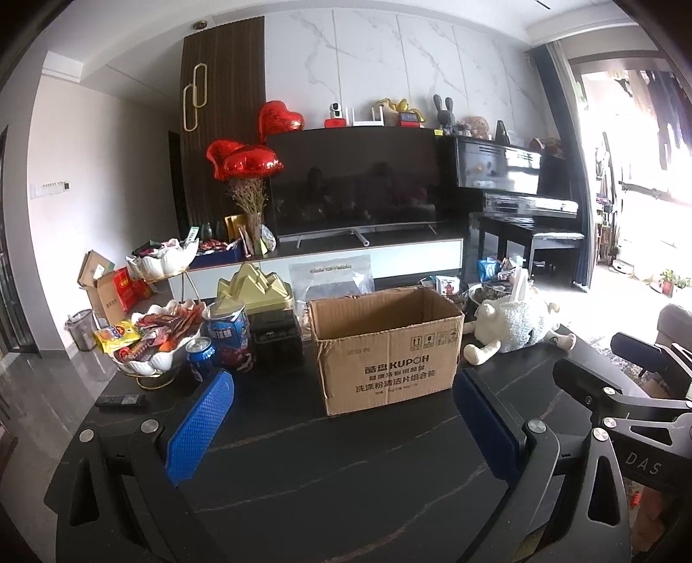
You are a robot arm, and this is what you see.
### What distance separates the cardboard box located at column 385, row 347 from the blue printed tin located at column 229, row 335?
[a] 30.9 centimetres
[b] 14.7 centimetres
a

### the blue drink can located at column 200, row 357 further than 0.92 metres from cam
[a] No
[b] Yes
a

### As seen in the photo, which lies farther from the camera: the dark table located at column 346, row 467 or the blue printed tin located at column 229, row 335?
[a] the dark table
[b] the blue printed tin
b

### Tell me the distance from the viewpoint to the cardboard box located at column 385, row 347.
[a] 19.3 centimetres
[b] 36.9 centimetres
b

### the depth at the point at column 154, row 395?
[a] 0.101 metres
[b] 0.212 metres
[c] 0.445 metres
c

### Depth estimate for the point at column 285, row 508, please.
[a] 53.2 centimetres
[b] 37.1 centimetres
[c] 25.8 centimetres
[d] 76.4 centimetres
c

